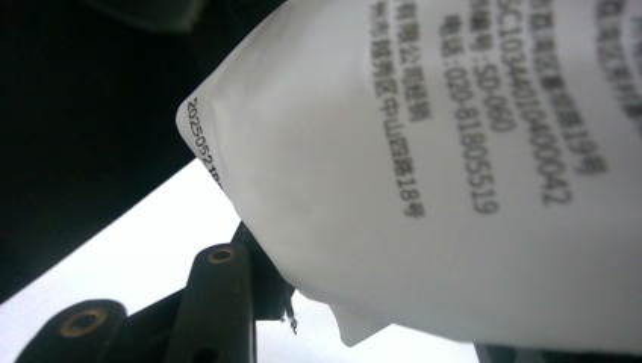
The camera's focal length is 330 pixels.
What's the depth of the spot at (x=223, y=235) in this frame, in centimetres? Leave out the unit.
28.4
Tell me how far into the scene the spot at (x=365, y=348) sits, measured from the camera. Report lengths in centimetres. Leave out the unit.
17.0
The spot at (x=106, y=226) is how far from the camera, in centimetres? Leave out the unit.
36.5
